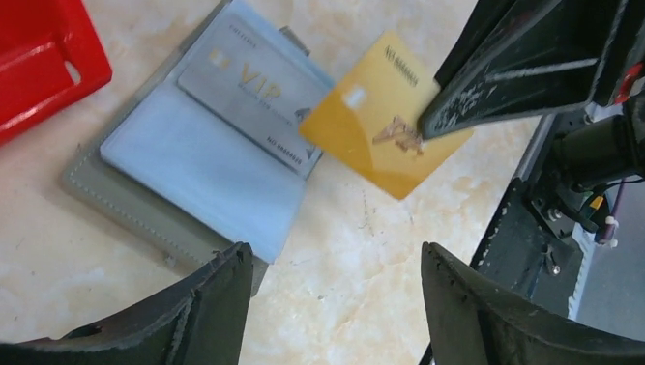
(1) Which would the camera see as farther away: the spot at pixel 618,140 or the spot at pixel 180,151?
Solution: the spot at pixel 618,140
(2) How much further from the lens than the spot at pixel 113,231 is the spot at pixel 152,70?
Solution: around 3.2 cm
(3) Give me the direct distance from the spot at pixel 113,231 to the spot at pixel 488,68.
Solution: around 18.5 cm
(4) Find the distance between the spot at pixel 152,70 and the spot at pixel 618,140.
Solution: around 39.6 cm
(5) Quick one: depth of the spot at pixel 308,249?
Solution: around 25.2 cm
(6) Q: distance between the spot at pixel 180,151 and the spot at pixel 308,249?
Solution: around 9.5 cm
